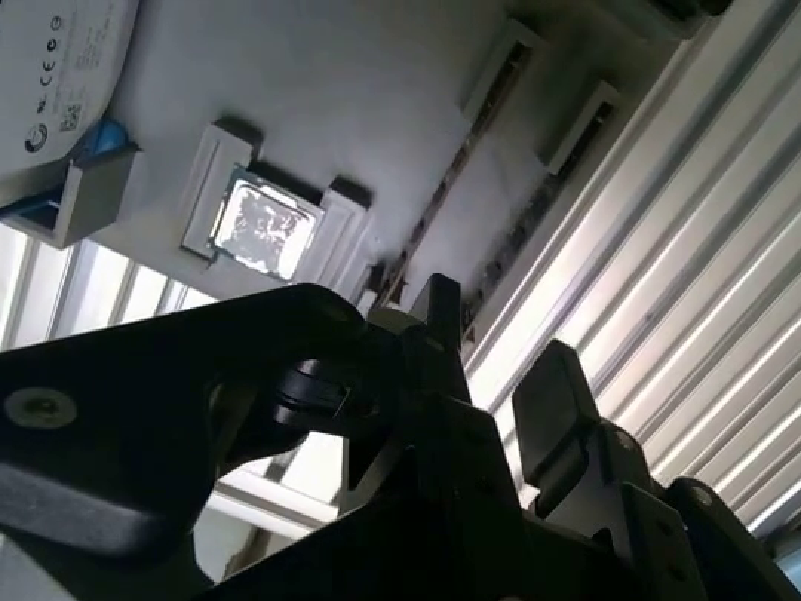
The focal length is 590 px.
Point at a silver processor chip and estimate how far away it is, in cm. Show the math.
Pixel: (264, 229)
Opposite edges: (223, 206), (308, 249)
Apparent size = √((308 − 223)² + (249 − 206)²) = 95 px
Physical size ≈ 3.5 cm
Depth = focal length × physical size / apparent size = 590 × 3.5 / 95 = 21.7 cm
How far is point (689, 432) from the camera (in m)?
0.311
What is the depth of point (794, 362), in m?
0.291
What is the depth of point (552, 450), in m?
0.124
